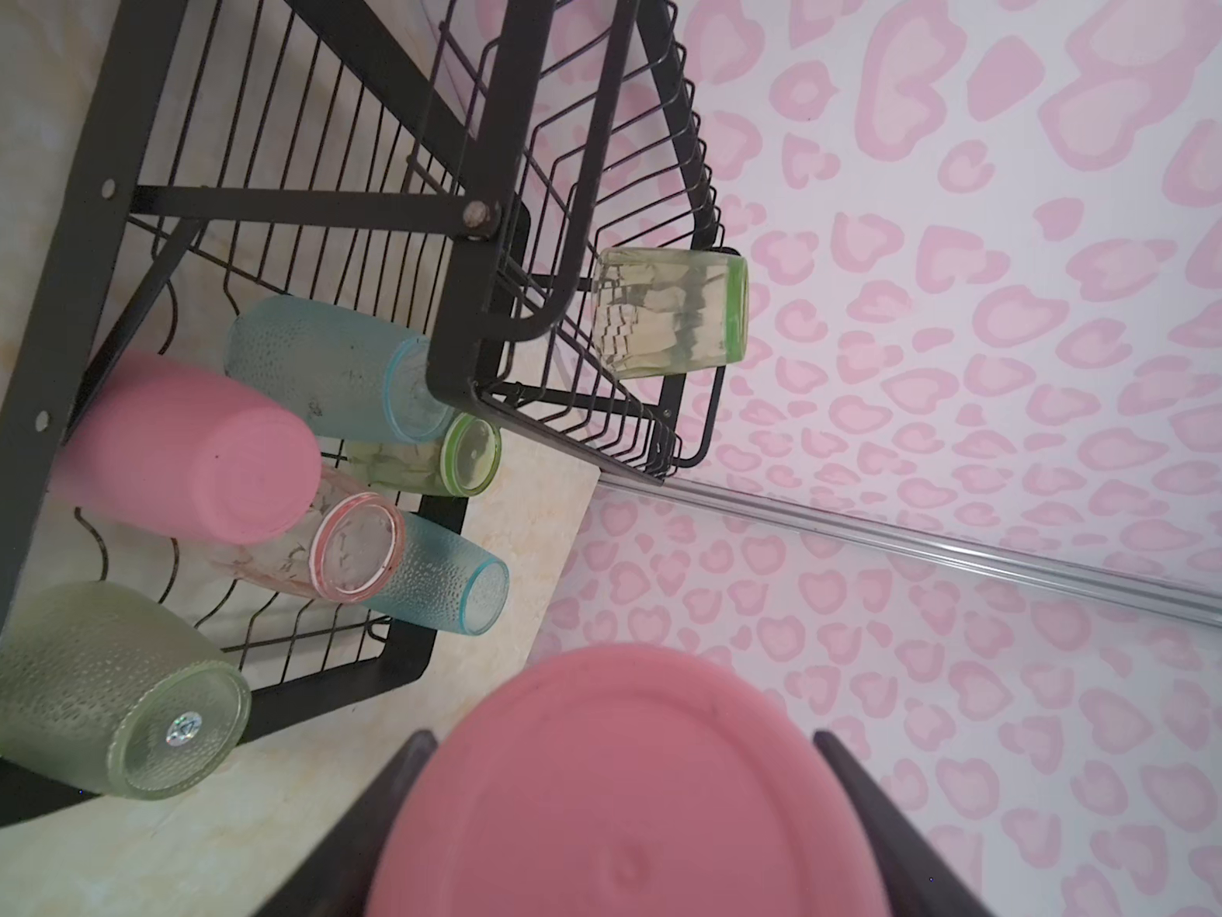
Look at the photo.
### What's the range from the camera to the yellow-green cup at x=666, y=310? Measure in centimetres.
32

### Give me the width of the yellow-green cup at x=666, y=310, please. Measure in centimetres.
10

